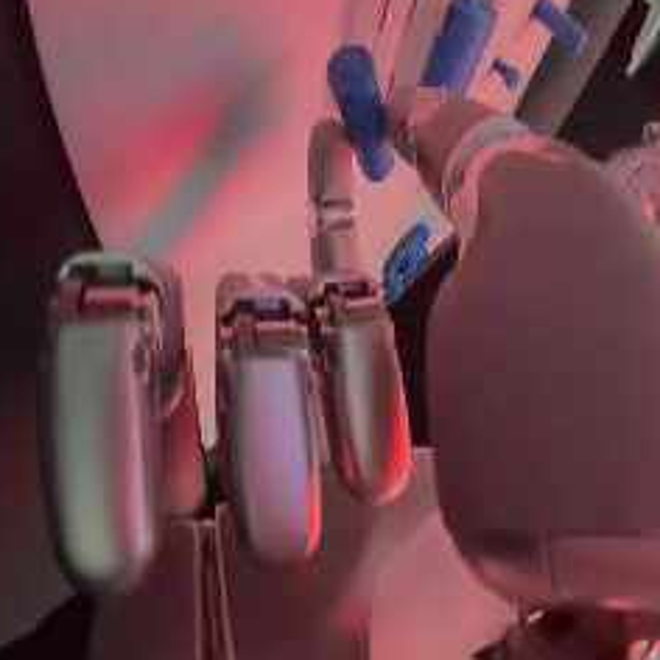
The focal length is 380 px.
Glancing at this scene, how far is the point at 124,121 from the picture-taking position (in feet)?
0.34

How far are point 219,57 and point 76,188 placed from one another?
5.8cm

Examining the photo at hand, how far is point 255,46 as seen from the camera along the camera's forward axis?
0.376 ft

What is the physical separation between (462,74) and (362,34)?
0.05 m

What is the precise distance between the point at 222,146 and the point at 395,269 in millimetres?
260

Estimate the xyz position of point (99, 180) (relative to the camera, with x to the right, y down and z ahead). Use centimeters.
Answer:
(-7.8, -3.5, 11.0)

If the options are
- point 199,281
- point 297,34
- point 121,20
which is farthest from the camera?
point 199,281

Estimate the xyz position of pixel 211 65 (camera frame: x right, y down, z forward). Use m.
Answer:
(-0.042, -0.067, 0.109)

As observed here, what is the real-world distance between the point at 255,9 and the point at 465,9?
92mm

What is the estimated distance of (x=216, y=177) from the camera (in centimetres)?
14.6

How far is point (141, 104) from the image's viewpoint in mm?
103

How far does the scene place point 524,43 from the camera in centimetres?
23.3

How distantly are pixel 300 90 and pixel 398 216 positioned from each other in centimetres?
18.5

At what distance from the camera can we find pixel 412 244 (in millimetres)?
361

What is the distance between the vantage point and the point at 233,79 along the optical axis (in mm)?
118

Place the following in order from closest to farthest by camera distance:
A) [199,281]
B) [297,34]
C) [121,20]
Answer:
[121,20] → [297,34] → [199,281]

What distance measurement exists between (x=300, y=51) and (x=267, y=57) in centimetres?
1.5

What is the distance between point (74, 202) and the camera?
11.0 centimetres

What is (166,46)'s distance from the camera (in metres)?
0.09

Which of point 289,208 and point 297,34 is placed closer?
point 297,34

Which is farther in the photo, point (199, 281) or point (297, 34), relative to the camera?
point (199, 281)

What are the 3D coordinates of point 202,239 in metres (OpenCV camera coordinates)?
(-0.058, -0.031, 0.165)
